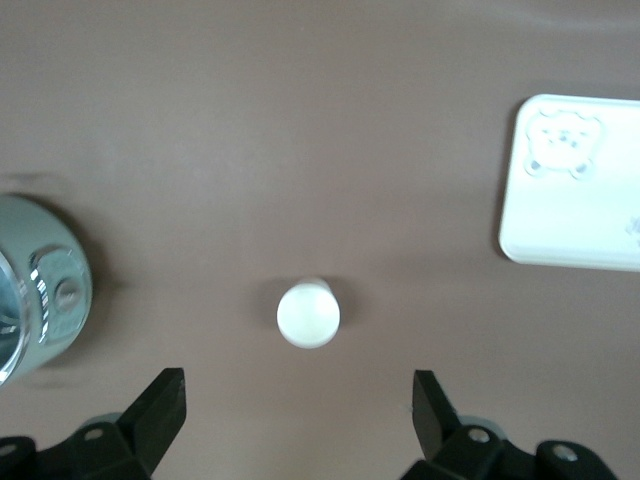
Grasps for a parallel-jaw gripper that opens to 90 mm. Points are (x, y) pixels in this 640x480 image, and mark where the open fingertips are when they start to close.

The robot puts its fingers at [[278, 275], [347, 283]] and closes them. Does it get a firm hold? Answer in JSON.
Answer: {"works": false, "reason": "slips"}

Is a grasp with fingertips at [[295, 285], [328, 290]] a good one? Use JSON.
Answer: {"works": false, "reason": "too_narrow"}

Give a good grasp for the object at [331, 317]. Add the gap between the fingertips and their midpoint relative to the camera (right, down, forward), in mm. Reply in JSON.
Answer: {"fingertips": [[275, 304], [343, 315]], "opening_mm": 90, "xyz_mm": [-18, 85, 501]}

